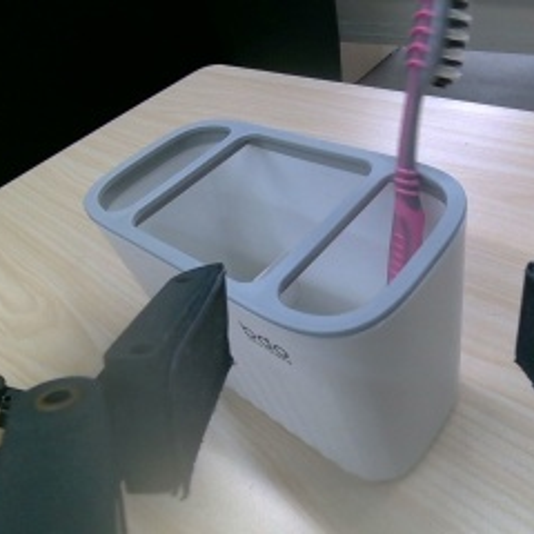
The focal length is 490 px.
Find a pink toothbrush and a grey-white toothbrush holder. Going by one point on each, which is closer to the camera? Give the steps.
Pink toothbrush: pixel (406, 190), depth ≈ 16.3 cm
Grey-white toothbrush holder: pixel (350, 368), depth ≈ 13.7 cm
Depths: 13.7 < 16.3
Closer to the camera: grey-white toothbrush holder
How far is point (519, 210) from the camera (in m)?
0.310
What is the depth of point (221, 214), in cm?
23.6
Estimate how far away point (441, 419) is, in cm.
20.6
